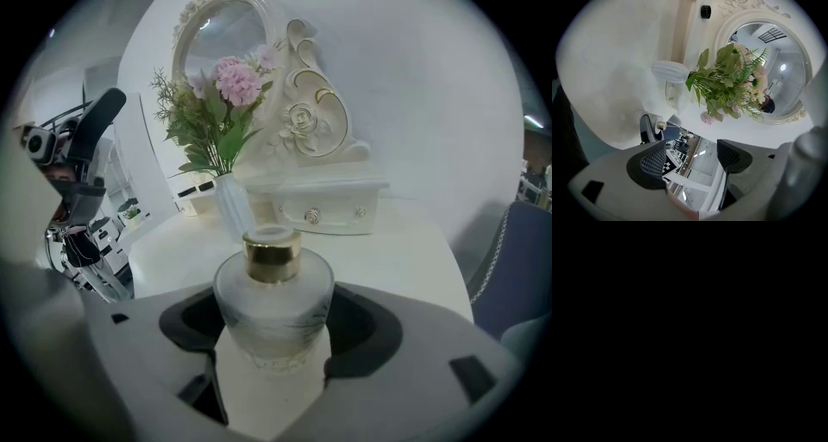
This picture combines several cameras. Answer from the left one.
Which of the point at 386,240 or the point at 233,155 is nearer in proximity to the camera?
the point at 386,240

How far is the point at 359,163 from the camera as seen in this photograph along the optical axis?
209mm

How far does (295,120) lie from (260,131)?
0.098 m

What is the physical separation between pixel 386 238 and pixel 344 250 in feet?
0.210

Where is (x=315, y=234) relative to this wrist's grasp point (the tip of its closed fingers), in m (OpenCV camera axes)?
(0.068, -0.029, 0.084)

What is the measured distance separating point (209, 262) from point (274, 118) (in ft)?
1.029

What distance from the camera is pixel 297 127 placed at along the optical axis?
0.714 feet

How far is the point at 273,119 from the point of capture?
9.60 inches

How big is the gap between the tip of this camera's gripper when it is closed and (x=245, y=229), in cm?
12.8

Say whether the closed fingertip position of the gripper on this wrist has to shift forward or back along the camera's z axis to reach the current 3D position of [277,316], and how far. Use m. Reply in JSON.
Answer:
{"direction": "back", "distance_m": 0.057}

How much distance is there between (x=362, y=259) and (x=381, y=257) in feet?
0.075

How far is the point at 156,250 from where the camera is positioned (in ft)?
0.978

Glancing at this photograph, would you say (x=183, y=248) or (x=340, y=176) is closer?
(x=340, y=176)

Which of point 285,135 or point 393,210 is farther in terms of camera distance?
point 285,135

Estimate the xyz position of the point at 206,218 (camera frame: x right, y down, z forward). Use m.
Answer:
(-0.225, -0.003, 0.389)

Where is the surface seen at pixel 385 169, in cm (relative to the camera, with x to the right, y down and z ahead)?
(22.4, -10.2, 21.0)

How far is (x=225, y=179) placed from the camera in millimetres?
186

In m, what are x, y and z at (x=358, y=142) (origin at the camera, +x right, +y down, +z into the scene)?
(0.154, -0.143, 0.198)

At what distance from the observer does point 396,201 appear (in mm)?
203

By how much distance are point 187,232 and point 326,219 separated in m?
0.374

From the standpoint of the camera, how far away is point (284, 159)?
0.291 meters

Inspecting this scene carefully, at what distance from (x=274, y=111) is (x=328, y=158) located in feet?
0.507

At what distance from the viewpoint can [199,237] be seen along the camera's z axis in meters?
0.293

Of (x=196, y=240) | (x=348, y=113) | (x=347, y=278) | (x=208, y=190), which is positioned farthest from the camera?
(x=208, y=190)

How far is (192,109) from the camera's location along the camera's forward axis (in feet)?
0.421

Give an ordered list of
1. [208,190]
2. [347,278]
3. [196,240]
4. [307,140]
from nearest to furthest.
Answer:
[347,278] → [307,140] → [196,240] → [208,190]

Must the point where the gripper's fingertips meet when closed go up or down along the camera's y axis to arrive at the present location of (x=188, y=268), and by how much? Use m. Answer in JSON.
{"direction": "down", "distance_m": 0.033}
